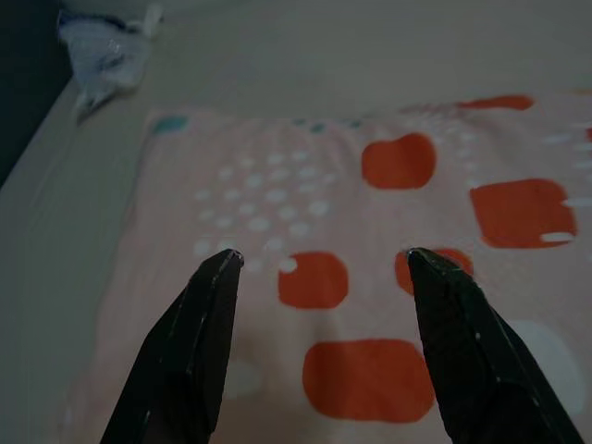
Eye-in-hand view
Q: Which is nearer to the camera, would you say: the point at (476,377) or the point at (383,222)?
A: the point at (476,377)
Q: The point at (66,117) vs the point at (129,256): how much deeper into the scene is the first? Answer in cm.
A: approximately 43 cm
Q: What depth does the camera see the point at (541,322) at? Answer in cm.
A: approximately 21 cm
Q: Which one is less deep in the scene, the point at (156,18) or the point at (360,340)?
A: the point at (360,340)
